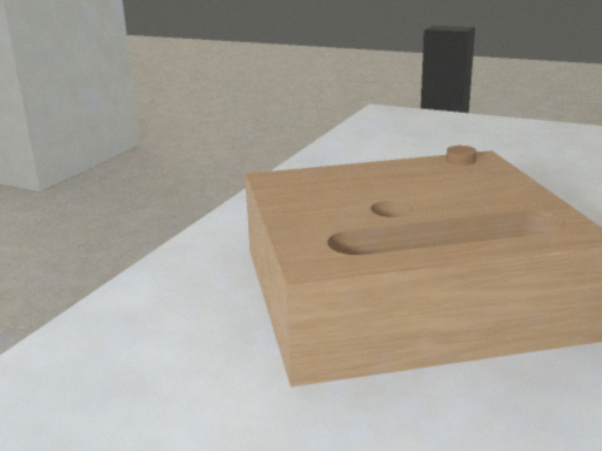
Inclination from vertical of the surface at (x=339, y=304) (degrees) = 0
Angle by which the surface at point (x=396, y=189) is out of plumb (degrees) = 90
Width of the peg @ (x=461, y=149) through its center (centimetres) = 2
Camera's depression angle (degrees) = 24
